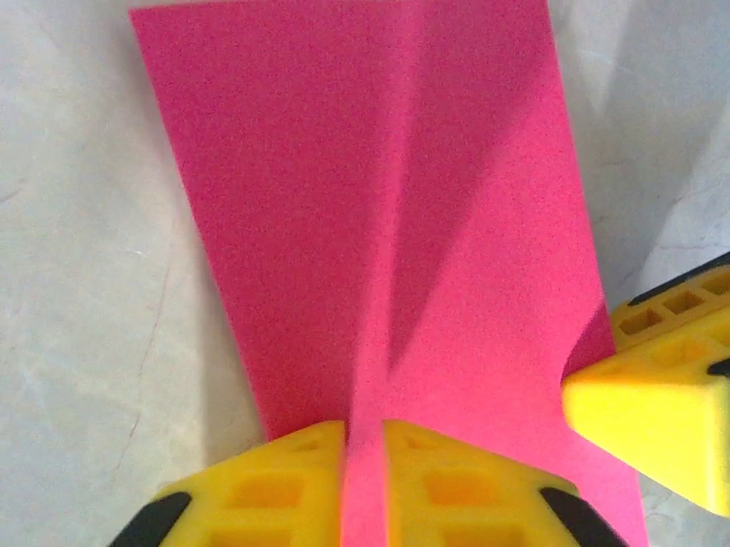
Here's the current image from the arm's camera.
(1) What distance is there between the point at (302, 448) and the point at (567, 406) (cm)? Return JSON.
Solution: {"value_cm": 8.1}
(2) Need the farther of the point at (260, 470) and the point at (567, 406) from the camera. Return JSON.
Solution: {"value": "point at (567, 406)"}
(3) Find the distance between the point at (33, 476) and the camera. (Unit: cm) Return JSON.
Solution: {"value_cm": 6.5}
